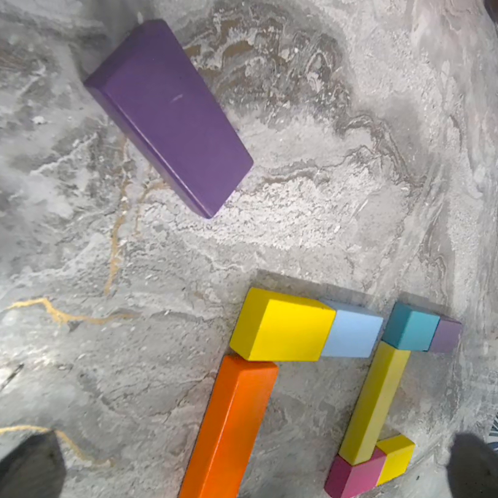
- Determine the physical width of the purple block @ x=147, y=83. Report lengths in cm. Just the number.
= 3.0
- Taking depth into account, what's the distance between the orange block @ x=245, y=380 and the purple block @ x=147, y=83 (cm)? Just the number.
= 13.3
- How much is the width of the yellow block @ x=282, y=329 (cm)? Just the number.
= 3.2
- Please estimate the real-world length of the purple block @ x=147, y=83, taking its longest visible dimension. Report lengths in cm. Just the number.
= 6.0
